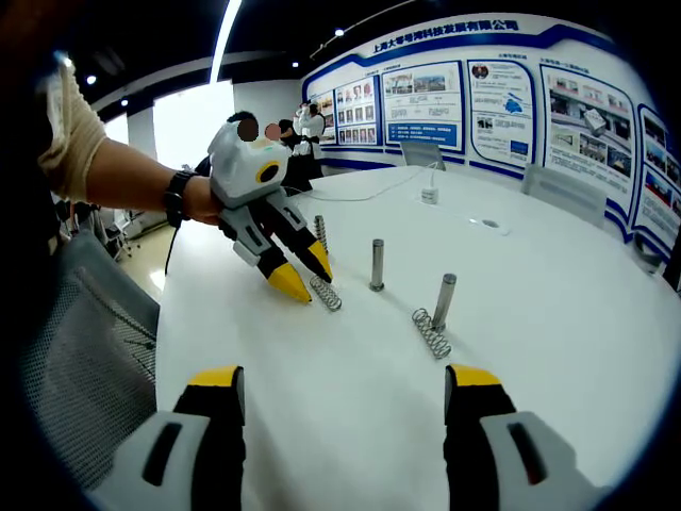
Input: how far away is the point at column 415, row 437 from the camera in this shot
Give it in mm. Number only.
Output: 109
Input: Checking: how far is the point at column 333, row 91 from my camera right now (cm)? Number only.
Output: 300.7
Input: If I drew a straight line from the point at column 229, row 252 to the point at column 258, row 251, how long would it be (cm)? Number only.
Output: 18.1
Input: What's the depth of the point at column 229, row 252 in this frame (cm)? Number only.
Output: 35.1
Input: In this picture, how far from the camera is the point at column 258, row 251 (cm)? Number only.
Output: 21.0
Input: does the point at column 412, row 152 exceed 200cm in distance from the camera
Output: no
